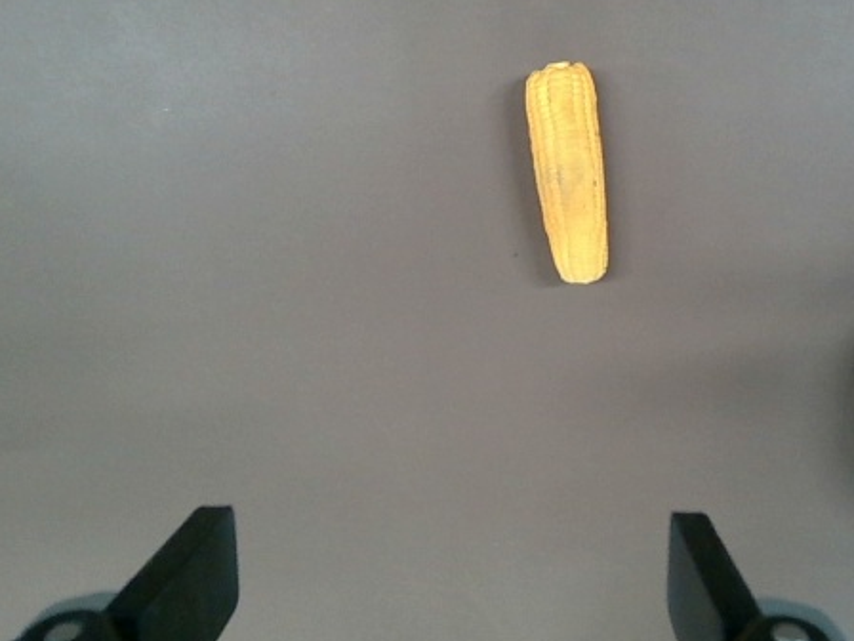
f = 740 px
What's the planar correction from the current tool axis to the corn located at 561,94?
Answer: Right: 5.0cm, up: 13.2cm
Depth to the corn located at 561,94, please.
Answer: About 50.0cm
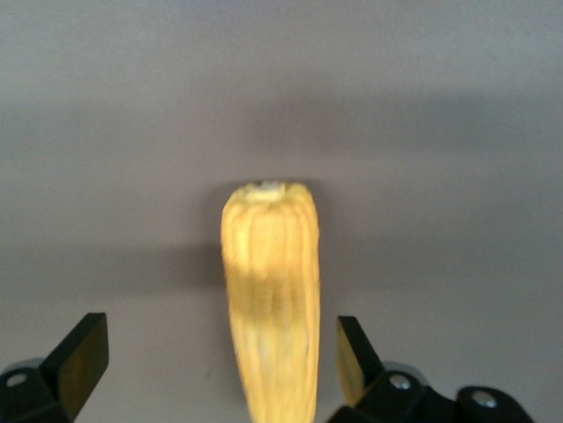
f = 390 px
What's the planar correction from the current tool axis to the corn located at 269,219?
Answer: Right: 2.0cm, up: 4.1cm
Depth to the corn located at 269,219, please.
Answer: About 17.8cm
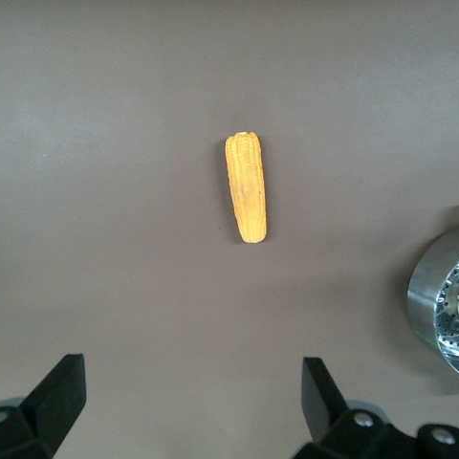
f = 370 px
What's the planar correction from the current tool axis to the corn located at 243,150?
Answer: Right: 4.4cm, up: 12.8cm
Depth to the corn located at 243,150, please.
Answer: About 50.1cm
